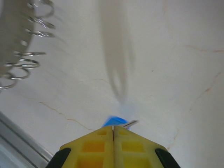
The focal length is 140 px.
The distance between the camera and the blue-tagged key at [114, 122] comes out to 15.9 centimetres.
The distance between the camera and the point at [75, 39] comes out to 15.4 centimetres.
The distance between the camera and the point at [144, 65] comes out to 13.6 centimetres.
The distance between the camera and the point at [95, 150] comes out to 7.3 centimetres.
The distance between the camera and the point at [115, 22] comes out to 13.7 centimetres.
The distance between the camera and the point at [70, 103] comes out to 17.3 centimetres.
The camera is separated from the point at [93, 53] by 15.0 centimetres.
